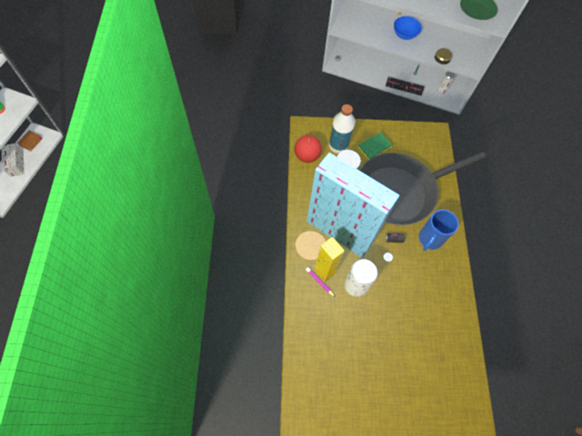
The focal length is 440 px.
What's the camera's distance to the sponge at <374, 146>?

Approximately 135.8 centimeters

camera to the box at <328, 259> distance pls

Approximately 104.9 centimeters

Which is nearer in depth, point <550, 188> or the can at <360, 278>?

The can at <360, 278>

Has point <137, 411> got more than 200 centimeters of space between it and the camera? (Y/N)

N

